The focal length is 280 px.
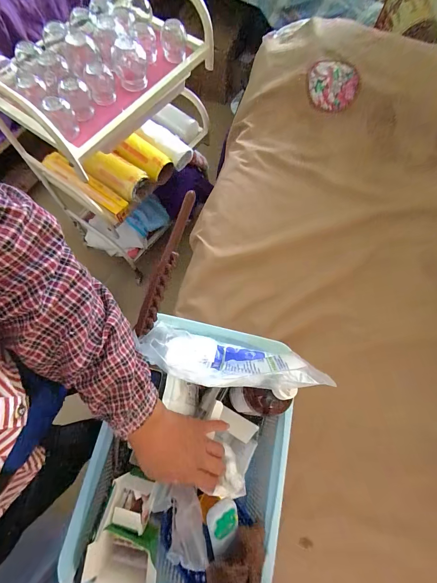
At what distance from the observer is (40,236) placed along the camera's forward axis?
227mm

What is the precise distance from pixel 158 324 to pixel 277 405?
211 mm

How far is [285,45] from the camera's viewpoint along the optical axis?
826 millimetres

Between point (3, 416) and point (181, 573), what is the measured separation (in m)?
0.353

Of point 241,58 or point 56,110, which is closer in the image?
point 56,110

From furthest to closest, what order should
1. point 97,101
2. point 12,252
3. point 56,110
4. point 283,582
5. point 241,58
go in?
point 241,58, point 97,101, point 56,110, point 283,582, point 12,252

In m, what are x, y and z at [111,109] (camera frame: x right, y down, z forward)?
(-0.272, -0.460, 0.708)

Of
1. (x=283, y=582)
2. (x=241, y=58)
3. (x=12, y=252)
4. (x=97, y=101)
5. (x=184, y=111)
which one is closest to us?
(x=12, y=252)

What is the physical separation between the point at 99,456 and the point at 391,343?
0.561 metres

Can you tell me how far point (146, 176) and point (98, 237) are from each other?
0.368 m

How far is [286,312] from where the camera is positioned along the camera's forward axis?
0.573m

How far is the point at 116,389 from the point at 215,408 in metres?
0.171

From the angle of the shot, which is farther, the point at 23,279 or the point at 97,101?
the point at 97,101

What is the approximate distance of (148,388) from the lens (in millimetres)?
322

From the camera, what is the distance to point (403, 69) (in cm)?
80.1

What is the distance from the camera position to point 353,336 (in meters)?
0.562

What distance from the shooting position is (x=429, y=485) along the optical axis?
0.470 m

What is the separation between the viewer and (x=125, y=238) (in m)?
1.076

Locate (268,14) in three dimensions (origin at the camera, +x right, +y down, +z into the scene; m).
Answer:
(0.222, -1.236, 1.246)

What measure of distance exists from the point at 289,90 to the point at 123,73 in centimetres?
43.2

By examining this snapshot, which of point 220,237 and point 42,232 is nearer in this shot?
point 42,232

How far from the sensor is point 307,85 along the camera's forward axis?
750 mm

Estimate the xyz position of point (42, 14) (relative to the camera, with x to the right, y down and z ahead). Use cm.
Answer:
(-56.8, -89.0, 89.9)
